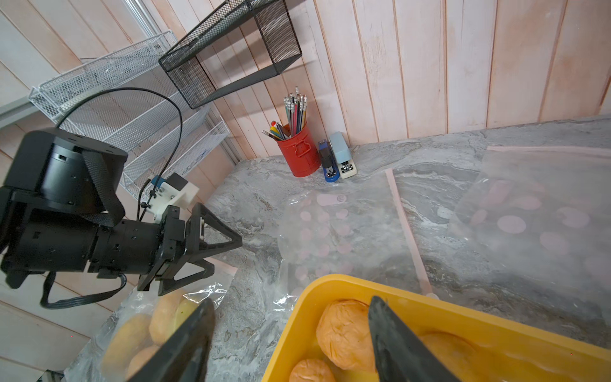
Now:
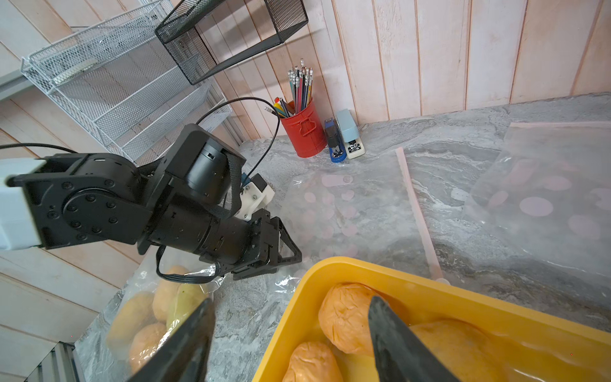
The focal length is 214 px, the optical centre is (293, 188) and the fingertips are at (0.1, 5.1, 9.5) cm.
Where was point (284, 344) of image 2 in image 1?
[284, 362]
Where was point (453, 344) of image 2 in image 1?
[442, 354]
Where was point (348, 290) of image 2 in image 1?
[344, 307]
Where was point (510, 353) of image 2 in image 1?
[495, 363]
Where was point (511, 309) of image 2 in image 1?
[495, 321]
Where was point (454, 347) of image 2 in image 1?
[443, 357]
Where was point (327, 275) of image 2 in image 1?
[324, 293]
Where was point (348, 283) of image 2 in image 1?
[344, 299]
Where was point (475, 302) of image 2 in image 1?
[462, 316]
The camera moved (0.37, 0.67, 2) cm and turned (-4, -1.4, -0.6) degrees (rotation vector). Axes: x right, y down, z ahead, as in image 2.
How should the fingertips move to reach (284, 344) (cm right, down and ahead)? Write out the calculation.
Same point in image 1: (284, 362)
Lens distortion: small
With the camera's turn undone = (284, 362) rotated by (4, 1.4, 0.6) degrees = (288, 338)
Disparity in y = 338 − 344 = -6 px, too small to triangulate
Estimated depth ≈ 23.5 cm
Right of the camera ≈ -0.9 cm
Down from the camera ≈ 16.1 cm
Offset = (right, down, depth) − fingertips = (-0.9, 16.1, 23.5) − (0.1, 5.1, 9.5) = (-1.0, 11.0, 14.0) cm
Between the fingers? no
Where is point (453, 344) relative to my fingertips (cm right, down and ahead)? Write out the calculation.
Same point in image 1: (442, 354)
Lens distortion: small, but non-square pixels can throw off triangulation
Estimated depth ≈ 17.6 cm
Right of the camera ≈ 13.3 cm
Down from the camera ≈ 12.0 cm
Offset = (right, down, depth) − fingertips = (13.3, 12.0, 17.6) − (0.1, 5.1, 9.5) = (13.2, 6.9, 8.1) cm
Between the fingers? no
